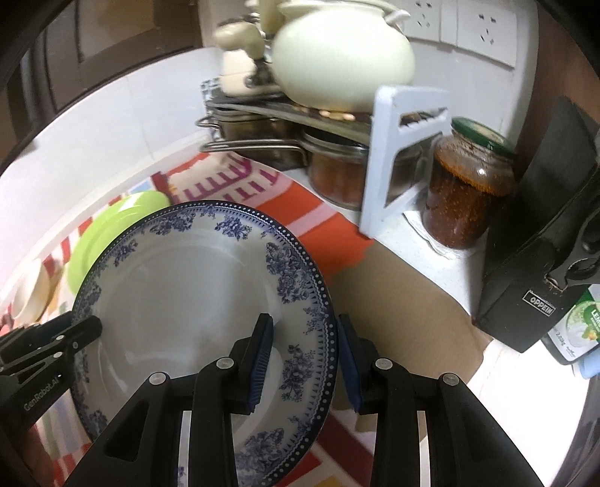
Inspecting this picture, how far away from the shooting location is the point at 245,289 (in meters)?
0.129

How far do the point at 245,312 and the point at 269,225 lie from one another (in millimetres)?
55

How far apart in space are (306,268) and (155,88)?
43.3 cm

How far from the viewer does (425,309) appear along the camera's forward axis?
19.2cm

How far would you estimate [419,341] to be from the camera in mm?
174

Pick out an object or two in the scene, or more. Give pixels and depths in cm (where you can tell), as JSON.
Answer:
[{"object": "plate", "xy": [188, 300], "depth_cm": 13.1}, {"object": "black box", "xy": [540, 255]}]

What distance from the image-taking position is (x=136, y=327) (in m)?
0.121

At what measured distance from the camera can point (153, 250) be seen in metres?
0.148

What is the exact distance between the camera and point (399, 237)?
25.1 centimetres

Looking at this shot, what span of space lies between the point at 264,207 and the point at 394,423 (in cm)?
27.9

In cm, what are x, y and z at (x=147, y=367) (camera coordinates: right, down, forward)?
(-9.9, 6.9, 11.1)

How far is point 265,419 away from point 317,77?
0.785 ft

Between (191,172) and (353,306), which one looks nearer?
(353,306)

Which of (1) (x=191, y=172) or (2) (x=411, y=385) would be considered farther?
(1) (x=191, y=172)

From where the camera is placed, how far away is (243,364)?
0.074 meters

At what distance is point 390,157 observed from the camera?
0.165 m

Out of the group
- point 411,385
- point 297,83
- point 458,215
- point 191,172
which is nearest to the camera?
point 411,385

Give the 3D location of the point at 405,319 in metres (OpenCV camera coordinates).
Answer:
(0.092, 0.055, 0.188)
